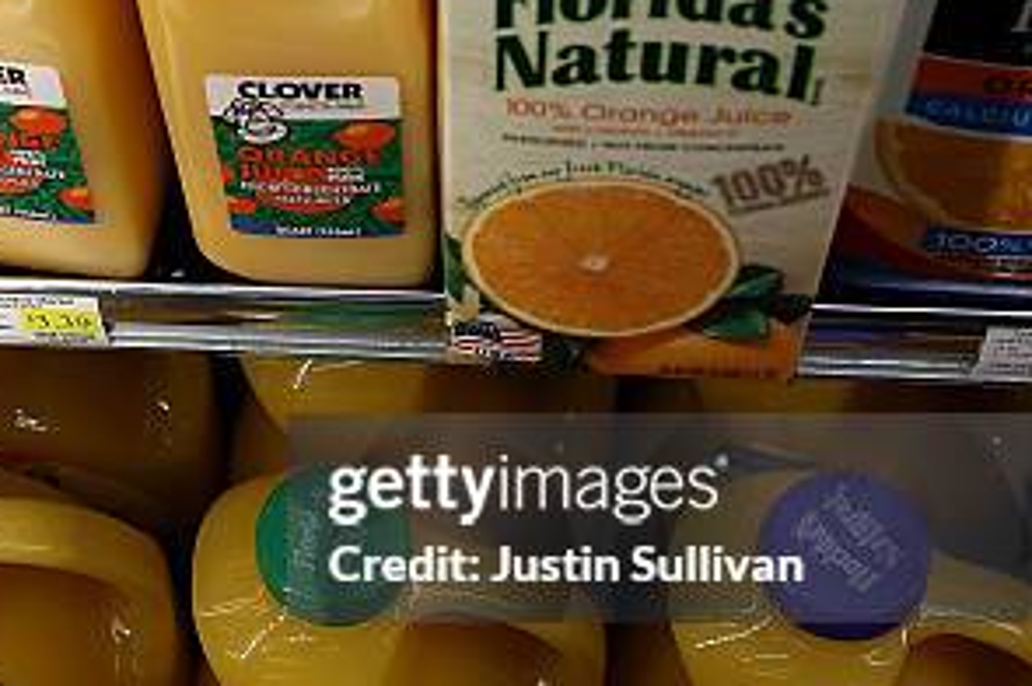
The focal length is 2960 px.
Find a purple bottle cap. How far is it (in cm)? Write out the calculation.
Location: (848, 554)
Edge pixels: (802, 481), (893, 628)
Size in pixels = √((893 − 802)² + (628 − 481)²) = 173 px
Actual size ≈ 5.1 cm
Depth = focal length × actual size / size in pixels = 2960 × 5.1 / 173 = 87.3 cm
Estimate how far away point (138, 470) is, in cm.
108.5
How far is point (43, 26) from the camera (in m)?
0.786
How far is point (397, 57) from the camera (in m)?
0.766
